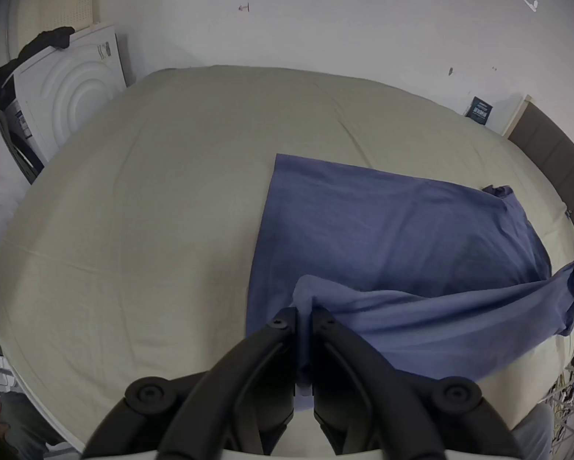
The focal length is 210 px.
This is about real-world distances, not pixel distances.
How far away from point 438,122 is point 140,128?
0.85 meters

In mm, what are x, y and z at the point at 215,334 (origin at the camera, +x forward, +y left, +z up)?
(177, 69, -100)

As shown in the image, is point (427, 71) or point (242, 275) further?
point (427, 71)

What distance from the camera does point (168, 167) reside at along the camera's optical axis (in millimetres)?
291

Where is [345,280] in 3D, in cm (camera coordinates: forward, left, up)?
(21.1, -6.1, -5.4)

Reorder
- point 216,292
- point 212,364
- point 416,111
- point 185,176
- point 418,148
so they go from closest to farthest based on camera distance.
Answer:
point 212,364
point 216,292
point 185,176
point 418,148
point 416,111

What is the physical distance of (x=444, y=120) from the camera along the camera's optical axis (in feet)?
1.75

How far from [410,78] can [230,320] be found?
1109 mm

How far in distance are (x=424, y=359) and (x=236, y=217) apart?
0.27 m

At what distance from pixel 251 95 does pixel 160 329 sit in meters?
0.52

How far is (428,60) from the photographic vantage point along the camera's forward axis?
0.58 m

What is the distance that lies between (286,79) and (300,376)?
71.7 cm

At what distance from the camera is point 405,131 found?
418mm

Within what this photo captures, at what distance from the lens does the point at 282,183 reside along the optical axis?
27.8cm

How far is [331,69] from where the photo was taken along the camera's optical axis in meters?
0.72

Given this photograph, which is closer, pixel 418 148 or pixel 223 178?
pixel 223 178

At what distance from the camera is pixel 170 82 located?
52.8 cm

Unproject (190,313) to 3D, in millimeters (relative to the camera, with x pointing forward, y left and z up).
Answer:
(186, 97, -84)

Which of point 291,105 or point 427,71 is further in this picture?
point 427,71

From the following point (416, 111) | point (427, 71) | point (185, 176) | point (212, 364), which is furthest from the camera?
point (427, 71)

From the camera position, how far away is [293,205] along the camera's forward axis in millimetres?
259

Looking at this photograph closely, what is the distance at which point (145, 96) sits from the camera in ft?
1.51

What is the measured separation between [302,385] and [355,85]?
0.80 metres
